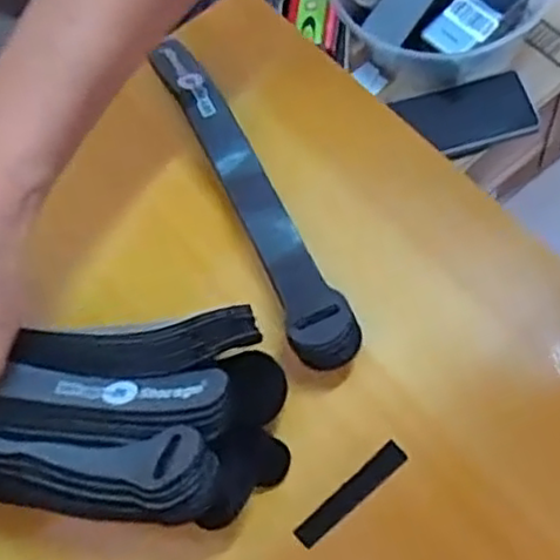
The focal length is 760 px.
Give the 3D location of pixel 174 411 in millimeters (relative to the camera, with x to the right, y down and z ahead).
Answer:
(-39, 49, 294)

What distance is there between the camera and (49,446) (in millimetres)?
297

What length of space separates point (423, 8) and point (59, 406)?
582mm

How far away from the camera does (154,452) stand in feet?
0.937

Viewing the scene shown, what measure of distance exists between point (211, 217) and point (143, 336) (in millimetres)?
97

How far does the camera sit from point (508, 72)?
0.758m

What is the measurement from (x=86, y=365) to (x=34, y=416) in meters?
0.026

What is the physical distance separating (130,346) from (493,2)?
60.7 centimetres

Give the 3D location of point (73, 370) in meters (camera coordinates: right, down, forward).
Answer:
(-0.080, 0.035, 0.310)

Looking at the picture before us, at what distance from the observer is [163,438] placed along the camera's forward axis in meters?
0.289

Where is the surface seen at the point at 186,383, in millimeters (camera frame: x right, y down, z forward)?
(-35, 39, 301)

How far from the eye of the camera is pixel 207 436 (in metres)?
0.288

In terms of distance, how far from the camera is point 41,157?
0.290 metres

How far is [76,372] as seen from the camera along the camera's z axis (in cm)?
31.0

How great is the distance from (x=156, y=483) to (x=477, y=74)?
0.614m

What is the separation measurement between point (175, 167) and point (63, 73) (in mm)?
108

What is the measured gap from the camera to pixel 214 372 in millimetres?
302

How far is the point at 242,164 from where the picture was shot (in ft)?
1.179
